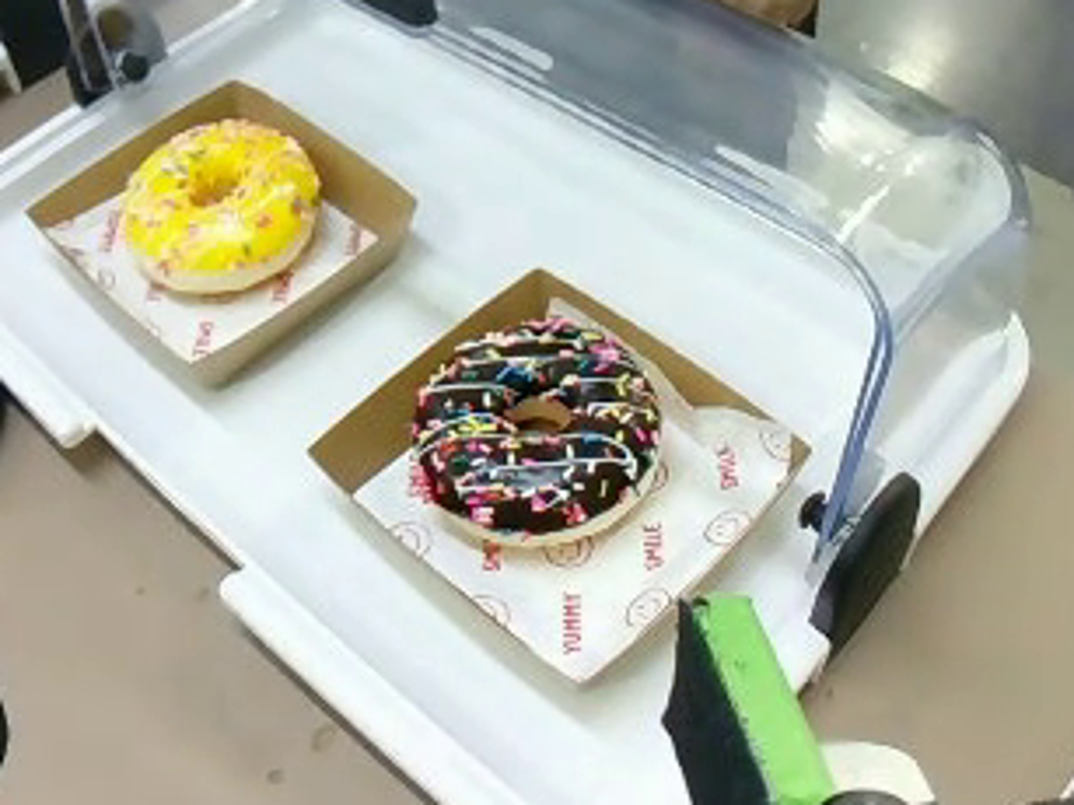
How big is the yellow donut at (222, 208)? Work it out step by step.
Physical size ~ 9.0 cm
Edge pixels: (124, 206), (316, 206)
Size in pixels = 316 - 124 = 192 px
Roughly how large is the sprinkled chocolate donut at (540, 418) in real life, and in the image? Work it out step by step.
Physical size ~ 9.0 cm
Edge pixels: (423, 469), (654, 399)
Size in pixels = sqrt((654 - 423)**2 + (469 - 399)**2) = 241 px
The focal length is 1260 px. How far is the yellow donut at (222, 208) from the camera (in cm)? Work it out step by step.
Depth = focal length * physical size / size in pixels = 1260 * 9.0 / 192 = 59.1 cm
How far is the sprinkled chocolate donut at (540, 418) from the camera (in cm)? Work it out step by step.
Depth = focal length * physical size / size in pixels = 1260 * 9.0 / 241 = 47.1 cm
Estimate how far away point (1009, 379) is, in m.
0.467
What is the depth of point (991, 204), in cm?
34.5
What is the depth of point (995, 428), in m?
0.452
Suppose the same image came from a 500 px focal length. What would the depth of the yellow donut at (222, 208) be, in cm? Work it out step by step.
Depth = focal length * physical size / size in pixels = 500 * 9.0 / 192 = 23.4 cm
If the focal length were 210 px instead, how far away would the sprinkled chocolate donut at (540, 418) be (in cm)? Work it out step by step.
Depth = focal length * physical size / size in pixels = 210 * 9.0 / 241 = 7.8 cm
